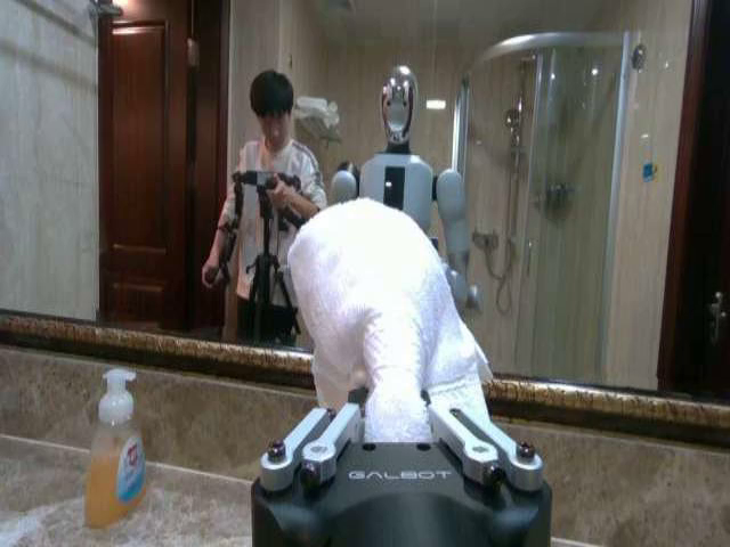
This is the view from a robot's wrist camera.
The z-distance from the camera to the point at (707, 407) is 0.5 m.
In terms of distance to the camera, between the point at (358, 123) and the point at (711, 59) the larger belongs to the point at (358, 123).
A straight line from the point at (215, 39) to the point at (358, 123) would be 1.2 m long.
Measured from the camera, the point at (260, 423) is 0.6 m away.
Depth-wise, of the point at (472, 96) and the point at (215, 39), the nearer is the point at (215, 39).
The camera depth at the point at (603, 460) is 0.5 m.
The distance separating the point at (707, 407) and the point at (472, 96) is roughly 2.6 m.
